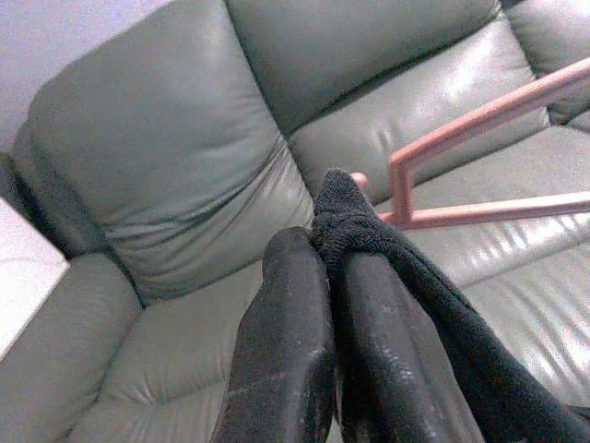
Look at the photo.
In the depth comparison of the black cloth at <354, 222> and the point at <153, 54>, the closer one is the black cloth at <354, 222>.
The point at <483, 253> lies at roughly 0.589 metres from the camera.
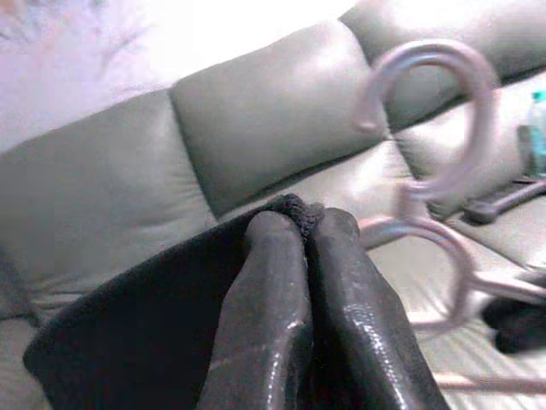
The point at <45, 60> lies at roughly 0.964 metres from the camera.
